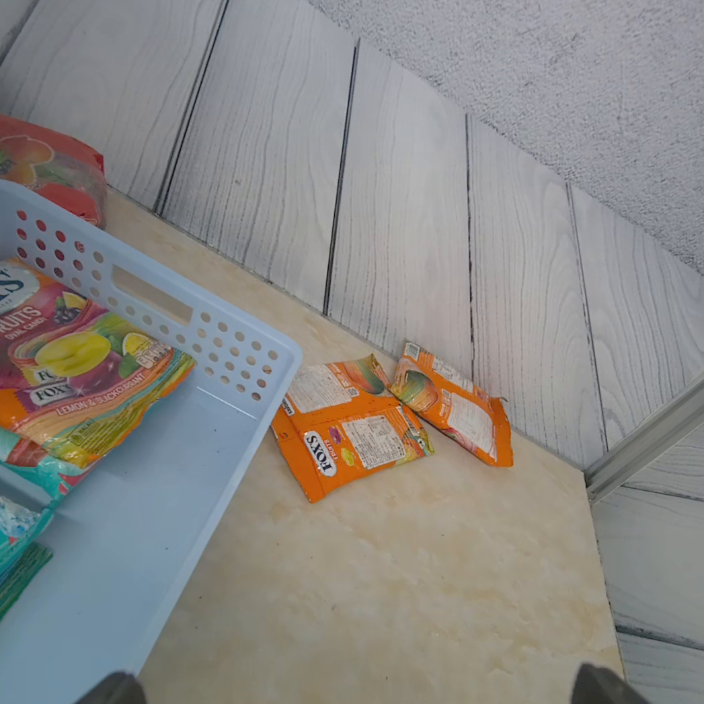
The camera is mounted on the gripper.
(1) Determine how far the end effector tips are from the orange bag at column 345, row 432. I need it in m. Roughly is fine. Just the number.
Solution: 0.34
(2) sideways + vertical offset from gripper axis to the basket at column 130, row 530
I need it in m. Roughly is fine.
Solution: left 0.15; down 0.10
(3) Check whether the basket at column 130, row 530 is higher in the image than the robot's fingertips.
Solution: yes
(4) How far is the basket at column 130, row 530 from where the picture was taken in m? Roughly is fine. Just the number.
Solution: 0.29
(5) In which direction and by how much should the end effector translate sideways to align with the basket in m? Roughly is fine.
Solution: left 0.15
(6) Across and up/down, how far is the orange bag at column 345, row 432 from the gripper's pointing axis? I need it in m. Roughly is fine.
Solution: left 0.02; down 0.11
